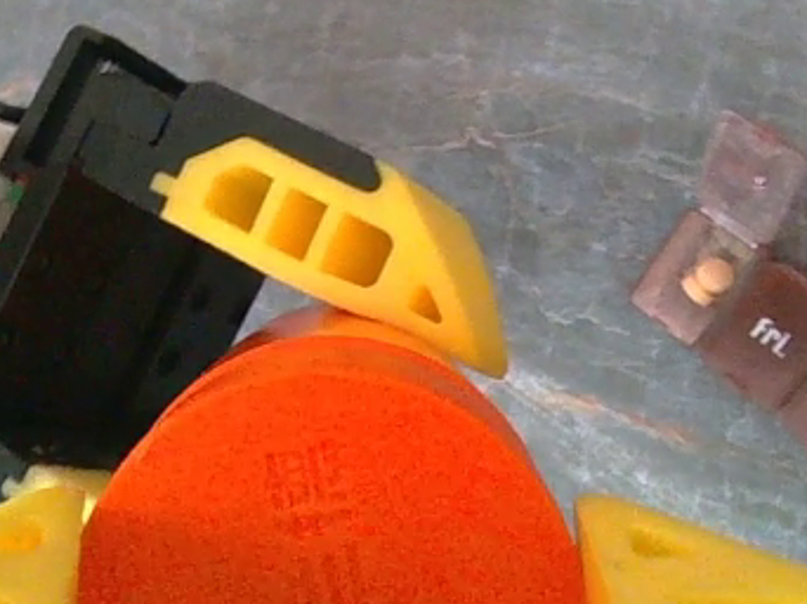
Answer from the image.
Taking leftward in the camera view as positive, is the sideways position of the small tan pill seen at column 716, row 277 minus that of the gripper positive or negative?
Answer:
negative
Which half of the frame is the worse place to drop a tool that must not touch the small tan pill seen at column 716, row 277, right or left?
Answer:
right
